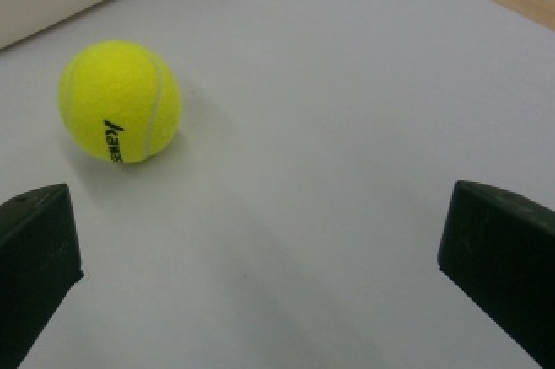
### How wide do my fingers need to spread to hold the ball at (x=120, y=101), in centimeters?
6.2 cm

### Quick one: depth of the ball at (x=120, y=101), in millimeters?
177 mm

